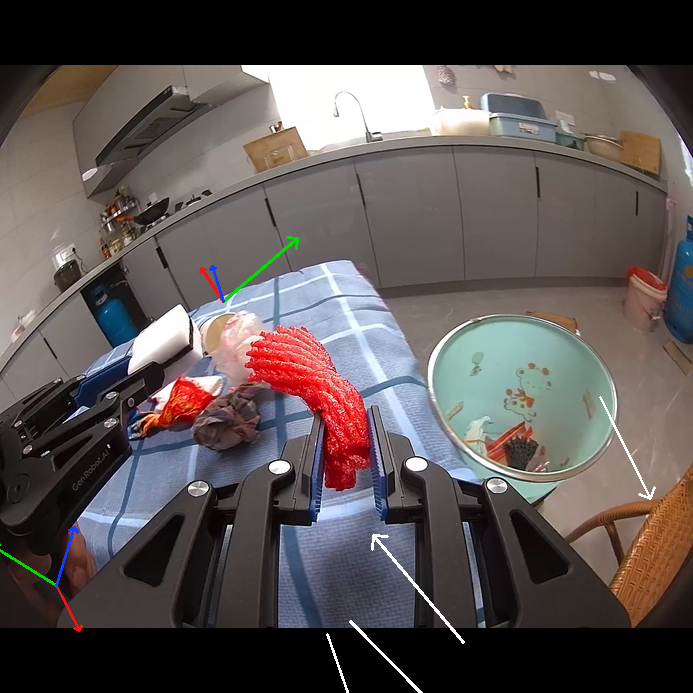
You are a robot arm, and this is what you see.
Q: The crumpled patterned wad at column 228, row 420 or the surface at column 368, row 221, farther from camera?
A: surface at column 368, row 221
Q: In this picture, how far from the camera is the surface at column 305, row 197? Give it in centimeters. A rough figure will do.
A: 105
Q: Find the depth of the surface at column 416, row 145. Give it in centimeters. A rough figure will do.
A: 82
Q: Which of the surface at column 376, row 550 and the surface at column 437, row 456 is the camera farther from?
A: surface at column 437, row 456
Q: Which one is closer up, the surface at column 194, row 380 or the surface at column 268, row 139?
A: surface at column 194, row 380
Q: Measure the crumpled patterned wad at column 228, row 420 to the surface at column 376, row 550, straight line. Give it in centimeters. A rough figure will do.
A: 16
